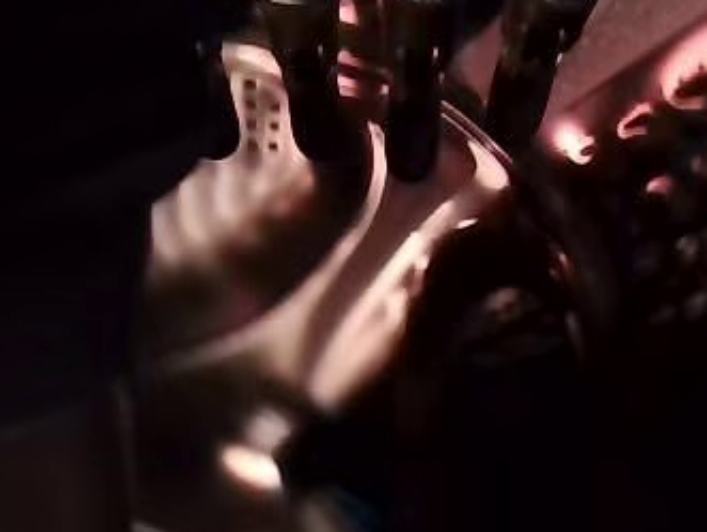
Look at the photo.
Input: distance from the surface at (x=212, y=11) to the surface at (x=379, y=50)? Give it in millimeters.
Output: 76mm
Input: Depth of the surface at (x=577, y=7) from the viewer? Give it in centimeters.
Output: 10.5cm
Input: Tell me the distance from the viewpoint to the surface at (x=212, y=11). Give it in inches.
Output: 2.6in
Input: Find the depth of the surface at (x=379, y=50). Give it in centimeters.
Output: 13.9cm
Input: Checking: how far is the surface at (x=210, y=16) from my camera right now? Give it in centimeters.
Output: 6.7cm
